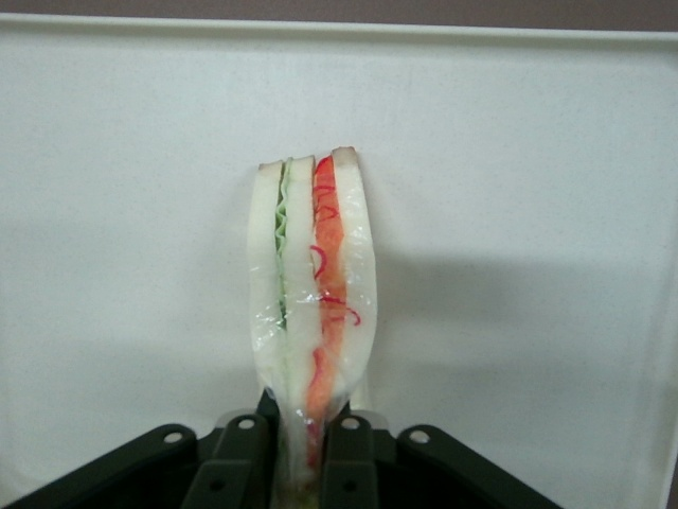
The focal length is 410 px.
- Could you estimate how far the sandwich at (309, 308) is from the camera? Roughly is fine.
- 6 inches
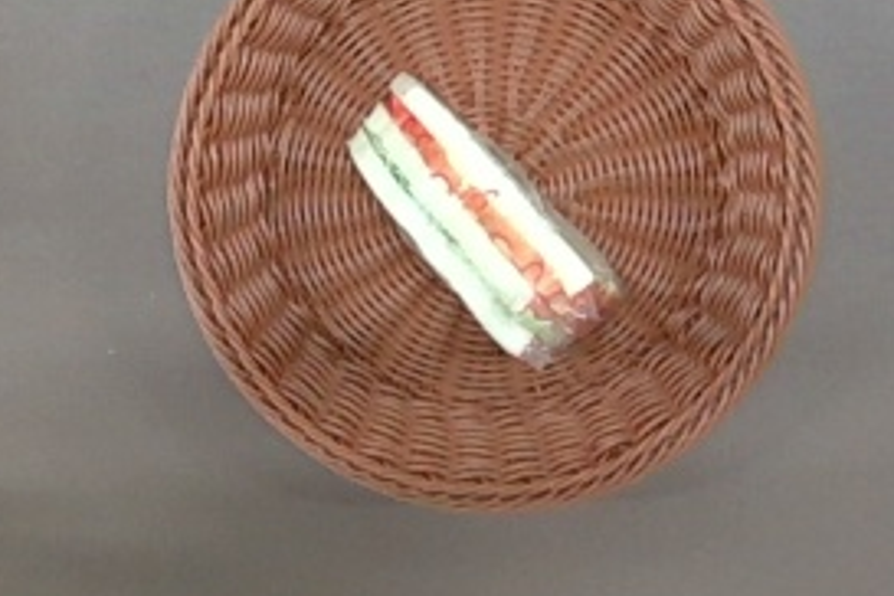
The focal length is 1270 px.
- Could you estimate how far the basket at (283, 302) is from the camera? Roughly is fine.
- 24 inches
